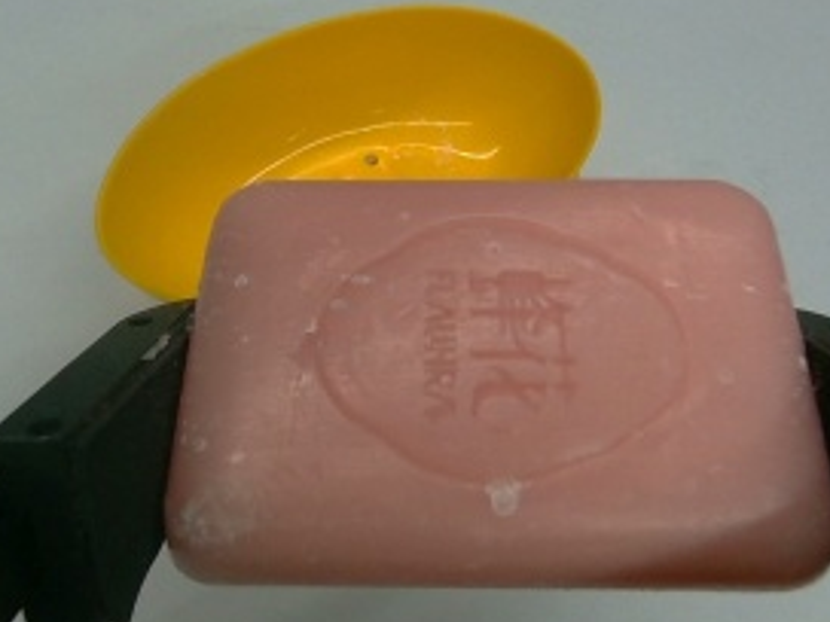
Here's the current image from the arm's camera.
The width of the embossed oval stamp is 3.6 cm.
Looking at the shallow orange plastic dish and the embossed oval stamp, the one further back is the shallow orange plastic dish.
